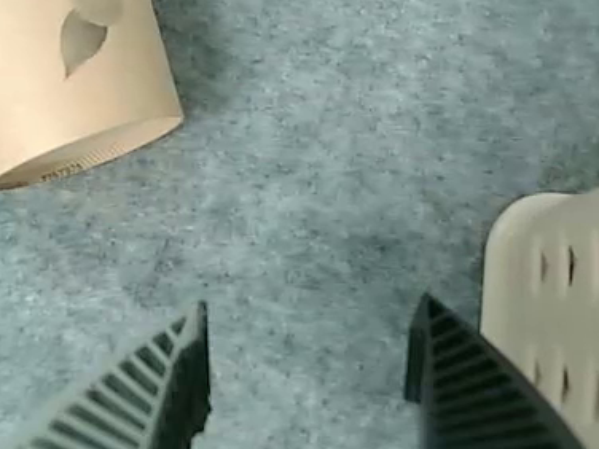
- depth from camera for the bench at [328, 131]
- 21.6 centimetres
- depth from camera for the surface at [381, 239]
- 22.2 centimetres
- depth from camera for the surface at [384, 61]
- 21.7 centimetres
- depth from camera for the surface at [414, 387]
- 11.8 centimetres
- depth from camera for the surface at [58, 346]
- 20.9 centimetres
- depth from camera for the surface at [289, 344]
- 21.9 centimetres
